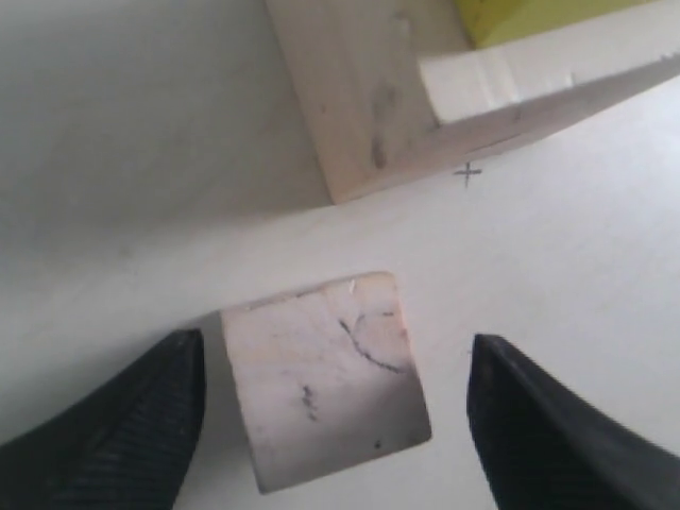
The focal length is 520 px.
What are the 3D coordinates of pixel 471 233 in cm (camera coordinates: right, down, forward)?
(4.3, 0.1, 16.7)

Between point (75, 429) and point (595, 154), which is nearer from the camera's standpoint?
point (75, 429)

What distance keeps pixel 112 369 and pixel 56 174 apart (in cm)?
5.4

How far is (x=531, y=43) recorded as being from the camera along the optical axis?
0.087 m

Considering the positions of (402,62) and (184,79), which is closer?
(402,62)

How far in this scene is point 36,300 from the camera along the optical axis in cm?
13.7

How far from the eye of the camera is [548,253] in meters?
0.172

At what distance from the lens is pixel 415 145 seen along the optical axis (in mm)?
95

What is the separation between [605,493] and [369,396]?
0.186 feet

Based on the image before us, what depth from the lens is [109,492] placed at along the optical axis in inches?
2.88

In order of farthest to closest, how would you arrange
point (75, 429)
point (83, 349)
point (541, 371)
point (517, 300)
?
point (517, 300) → point (83, 349) → point (541, 371) → point (75, 429)

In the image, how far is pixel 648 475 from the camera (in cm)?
6.7

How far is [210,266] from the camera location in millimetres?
148

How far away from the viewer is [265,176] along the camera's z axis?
15.4cm

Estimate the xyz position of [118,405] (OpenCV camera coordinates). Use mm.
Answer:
(-34, 27, 83)

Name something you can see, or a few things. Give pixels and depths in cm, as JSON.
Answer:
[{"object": "smallest bare wood cube", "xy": [318, 376], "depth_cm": 11.3}]

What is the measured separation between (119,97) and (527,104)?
0.111 m

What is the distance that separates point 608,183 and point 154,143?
0.148 metres
